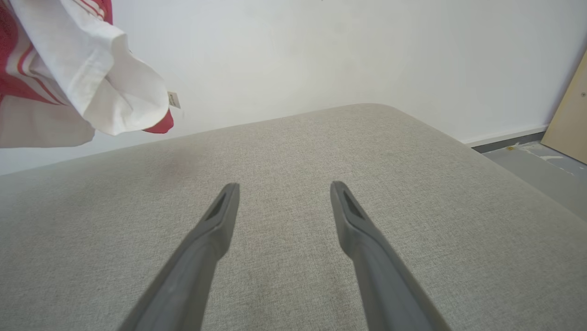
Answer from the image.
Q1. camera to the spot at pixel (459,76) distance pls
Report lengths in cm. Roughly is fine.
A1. 67 centimetres

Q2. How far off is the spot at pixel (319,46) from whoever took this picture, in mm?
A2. 574 millimetres

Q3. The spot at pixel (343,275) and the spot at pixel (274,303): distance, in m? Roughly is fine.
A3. 0.06 metres

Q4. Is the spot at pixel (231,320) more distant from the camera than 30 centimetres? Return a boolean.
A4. false

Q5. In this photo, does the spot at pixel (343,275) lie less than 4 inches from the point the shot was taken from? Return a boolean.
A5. false

